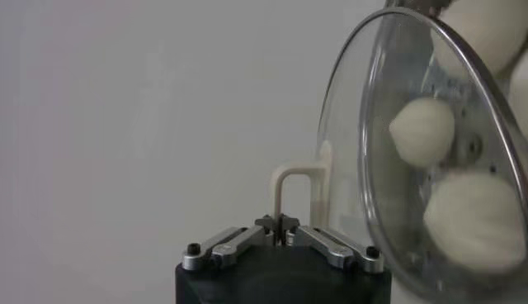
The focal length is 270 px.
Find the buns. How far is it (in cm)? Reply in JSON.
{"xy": [422, 132], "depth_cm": 28.1}
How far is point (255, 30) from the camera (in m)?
0.501
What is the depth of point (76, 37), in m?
0.503
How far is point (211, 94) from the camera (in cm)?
51.0
